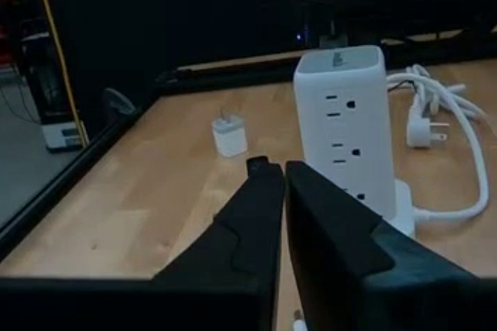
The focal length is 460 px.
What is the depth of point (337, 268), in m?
0.066
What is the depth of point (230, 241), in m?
0.066
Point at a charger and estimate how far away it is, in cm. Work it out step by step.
Location: (230, 134)
Opposite edges: (226, 114), (232, 157)
Apparent size = √((232 − 226)² + (157 − 114)²) = 43 px
Real size ≈ 5.4 cm
Depth = focal length × real size / apparent size = 460 × 5.4 / 43 = 57.8 cm
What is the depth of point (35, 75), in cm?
290.1
